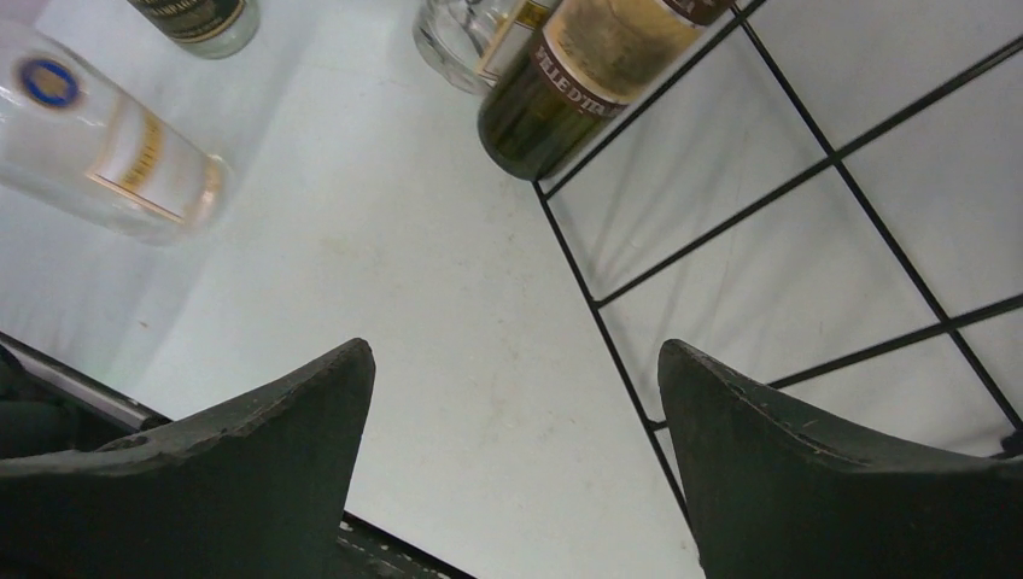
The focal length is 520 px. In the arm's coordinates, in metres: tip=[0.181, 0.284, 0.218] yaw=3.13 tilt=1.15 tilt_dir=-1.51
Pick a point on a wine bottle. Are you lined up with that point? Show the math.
Wine bottle: pixel (94, 156)
Going straight down, the gripper lands at: (568, 396)
Offset right in the picture ~ -0.268 m
Offset up in the picture ~ 0.138 m
Picture right, in the arm's axes = (cos(yaw), sin(yaw)) = (cos(3.13), sin(3.13)) = (-1.000, 0.012)
Picture up, in the arm's axes = (-sin(yaw), cos(yaw)) = (-0.012, -1.000)
Move = offset right * picture right + offset up * picture up = -0.268 * (-1.000, 0.012) + 0.138 * (-0.012, -1.000) = (0.266, -0.141) m
New position = tip + move = (0.181, 0.284) + (0.266, -0.141) = (0.447, 0.143) m
Length of the move = sqrt(0.266**2 + (-0.141)**2) = 0.301 m
Lined up (within 0.02 m)? 0.301 >= 0.02, so no
